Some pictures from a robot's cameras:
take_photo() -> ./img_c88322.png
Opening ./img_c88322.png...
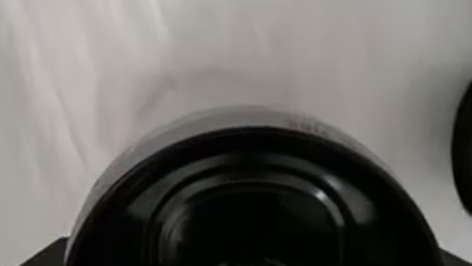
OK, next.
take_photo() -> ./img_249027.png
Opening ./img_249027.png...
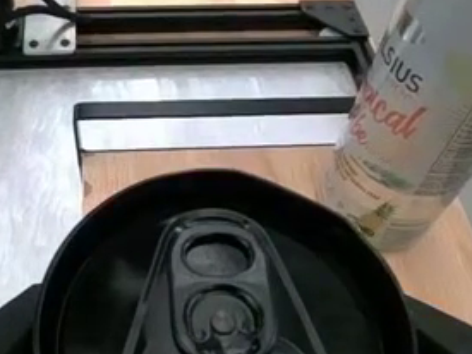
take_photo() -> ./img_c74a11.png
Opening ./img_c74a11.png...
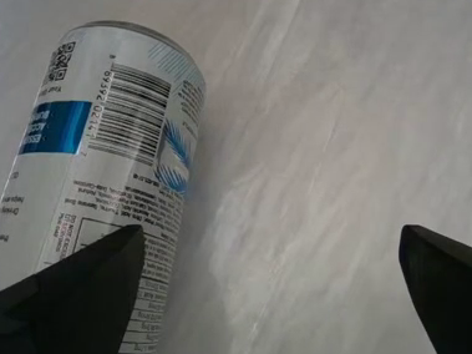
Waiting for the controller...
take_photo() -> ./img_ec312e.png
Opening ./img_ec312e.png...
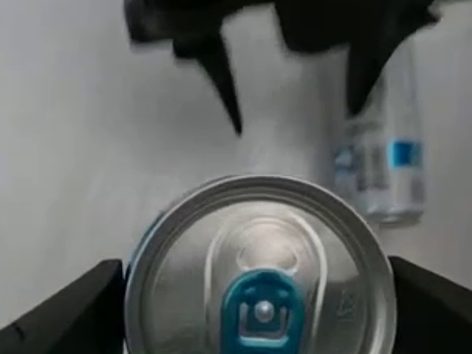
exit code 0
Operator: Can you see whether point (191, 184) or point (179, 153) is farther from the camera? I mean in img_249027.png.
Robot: point (179, 153)
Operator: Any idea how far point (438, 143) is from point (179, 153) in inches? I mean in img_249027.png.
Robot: Around 5.2 inches.
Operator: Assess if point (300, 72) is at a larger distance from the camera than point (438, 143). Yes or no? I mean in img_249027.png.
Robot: Yes
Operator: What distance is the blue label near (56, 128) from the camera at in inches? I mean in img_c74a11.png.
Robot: About 4.2 inches from the camera.
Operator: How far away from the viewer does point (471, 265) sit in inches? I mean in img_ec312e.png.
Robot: Roughly 14.9 inches from the viewpoint.
